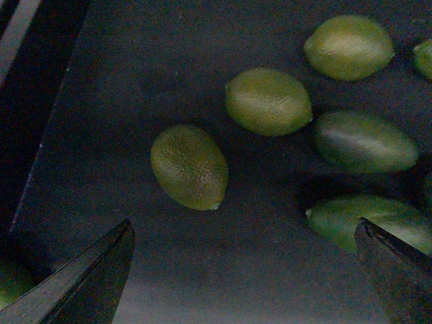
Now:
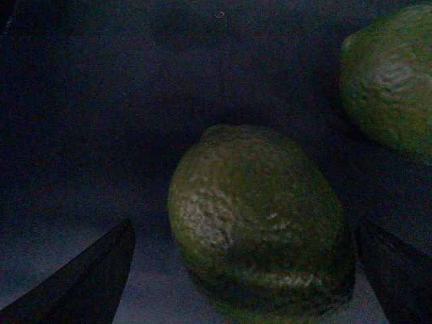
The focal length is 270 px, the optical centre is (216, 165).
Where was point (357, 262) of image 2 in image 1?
on the gripper
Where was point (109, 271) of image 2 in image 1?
on the gripper
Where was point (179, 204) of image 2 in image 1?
[155, 156]
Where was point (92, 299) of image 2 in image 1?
on the gripper
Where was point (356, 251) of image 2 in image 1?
on the gripper
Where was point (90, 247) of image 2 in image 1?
on the gripper
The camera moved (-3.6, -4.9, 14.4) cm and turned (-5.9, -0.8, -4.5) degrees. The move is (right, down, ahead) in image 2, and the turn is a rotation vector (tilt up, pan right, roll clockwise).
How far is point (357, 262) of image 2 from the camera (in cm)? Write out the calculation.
In image 1: it moves with the camera, so can't triangulate
Depth by eye ≈ 11.6 cm
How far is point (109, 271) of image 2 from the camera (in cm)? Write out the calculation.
In image 1: it moves with the camera, so can't triangulate
Depth by eye ≈ 8.3 cm
